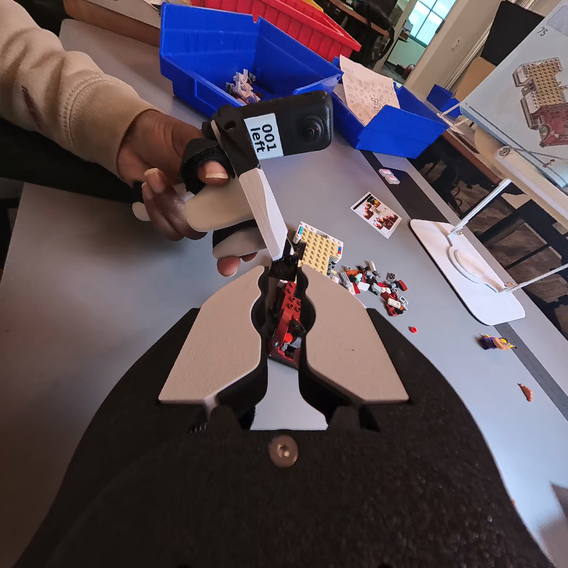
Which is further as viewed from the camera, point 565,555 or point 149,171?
point 565,555

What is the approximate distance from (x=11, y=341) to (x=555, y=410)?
580mm

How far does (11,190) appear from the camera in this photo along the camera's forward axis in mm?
221

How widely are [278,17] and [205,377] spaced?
31.96 inches

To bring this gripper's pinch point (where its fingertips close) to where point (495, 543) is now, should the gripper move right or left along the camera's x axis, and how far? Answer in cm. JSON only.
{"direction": "right", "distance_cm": 3.4}

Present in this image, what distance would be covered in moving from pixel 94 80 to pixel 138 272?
15.4 centimetres

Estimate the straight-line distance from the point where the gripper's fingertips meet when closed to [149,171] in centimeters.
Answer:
12.3

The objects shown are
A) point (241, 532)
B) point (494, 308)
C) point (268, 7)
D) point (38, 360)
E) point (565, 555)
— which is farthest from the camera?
point (268, 7)

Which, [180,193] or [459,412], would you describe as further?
[180,193]

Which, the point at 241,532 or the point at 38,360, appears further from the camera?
the point at 38,360

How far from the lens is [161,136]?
185 mm

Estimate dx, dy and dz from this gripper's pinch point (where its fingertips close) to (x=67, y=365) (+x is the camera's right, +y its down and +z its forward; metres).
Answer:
(-0.144, 0.063, 0.015)

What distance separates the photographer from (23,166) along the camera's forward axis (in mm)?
213

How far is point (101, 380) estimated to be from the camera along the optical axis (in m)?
0.162

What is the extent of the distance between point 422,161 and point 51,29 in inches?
95.70

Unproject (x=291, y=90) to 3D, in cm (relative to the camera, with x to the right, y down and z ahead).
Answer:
(1.7, -44.8, 55.3)

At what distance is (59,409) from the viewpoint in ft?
0.480

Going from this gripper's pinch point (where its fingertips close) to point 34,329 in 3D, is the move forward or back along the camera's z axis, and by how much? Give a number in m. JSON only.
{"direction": "forward", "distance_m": 0.019}

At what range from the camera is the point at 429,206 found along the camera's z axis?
54.8 cm

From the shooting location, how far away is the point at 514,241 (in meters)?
2.885

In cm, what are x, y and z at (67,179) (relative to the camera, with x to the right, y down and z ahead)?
(-20.3, -9.8, 22.4)

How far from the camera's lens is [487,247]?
249.3cm

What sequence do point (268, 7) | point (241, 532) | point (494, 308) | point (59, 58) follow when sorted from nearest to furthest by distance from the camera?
1. point (241, 532)
2. point (59, 58)
3. point (494, 308)
4. point (268, 7)

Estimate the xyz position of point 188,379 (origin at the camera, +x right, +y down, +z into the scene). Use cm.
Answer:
(-2.7, 2.7, 6.8)

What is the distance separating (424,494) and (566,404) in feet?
1.607

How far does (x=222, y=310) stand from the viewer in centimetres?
9.4

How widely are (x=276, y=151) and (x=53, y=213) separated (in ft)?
0.686
